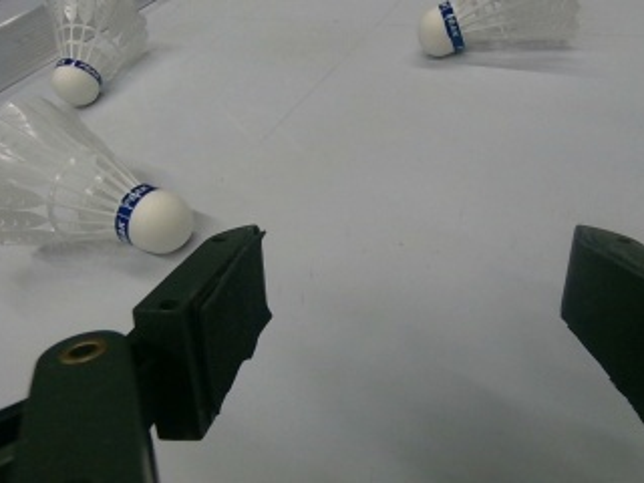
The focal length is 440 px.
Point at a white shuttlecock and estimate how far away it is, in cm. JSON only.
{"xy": [49, 192], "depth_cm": 16.5}
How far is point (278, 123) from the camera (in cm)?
23.3
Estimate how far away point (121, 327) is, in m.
0.159
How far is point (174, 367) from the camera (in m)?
0.064
